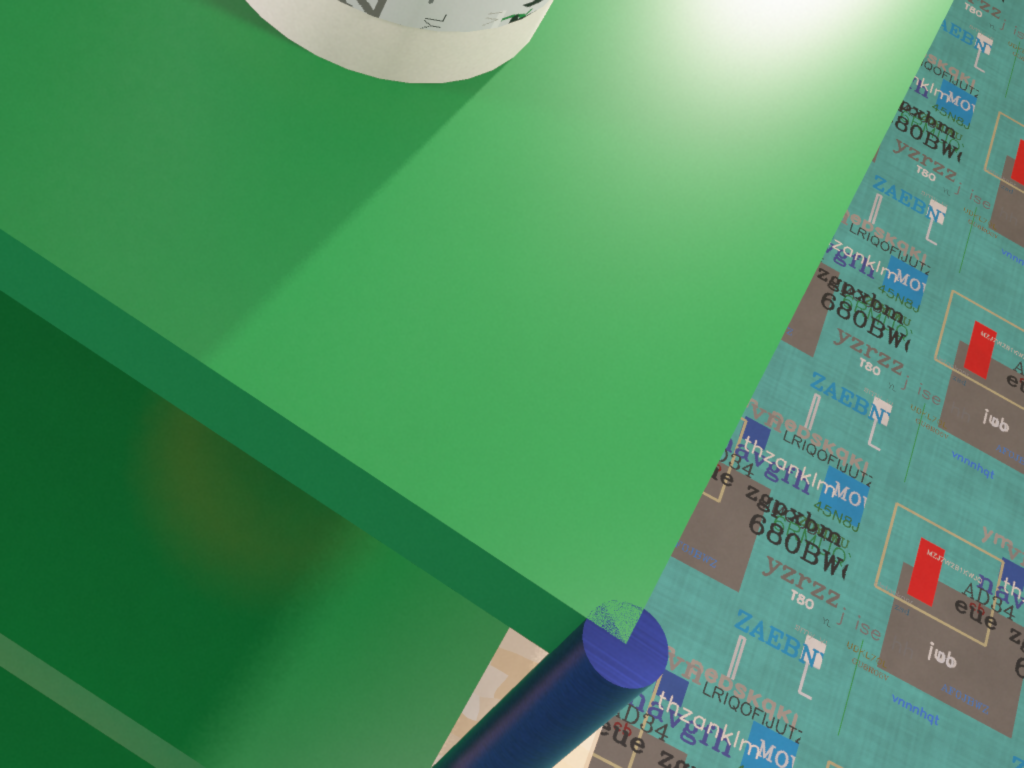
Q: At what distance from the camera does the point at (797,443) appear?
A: 72.8 inches
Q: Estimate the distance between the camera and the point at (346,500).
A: 11.9 inches
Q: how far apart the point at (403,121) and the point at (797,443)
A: 61.1 inches
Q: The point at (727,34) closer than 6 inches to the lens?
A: no
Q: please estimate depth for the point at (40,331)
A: 17.4 inches
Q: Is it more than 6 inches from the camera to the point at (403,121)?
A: yes
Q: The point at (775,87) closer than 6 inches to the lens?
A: no
